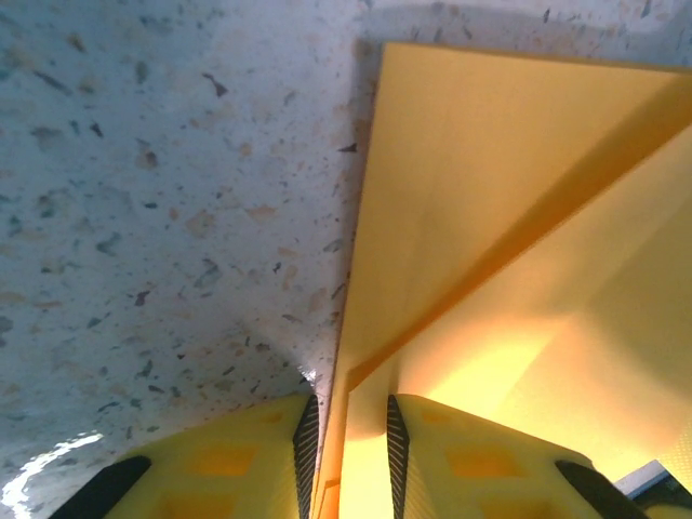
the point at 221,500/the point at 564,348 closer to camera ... the point at 221,500
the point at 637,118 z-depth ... 7.7 cm
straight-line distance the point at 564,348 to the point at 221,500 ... 9.1 cm
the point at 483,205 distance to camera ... 7.7 cm
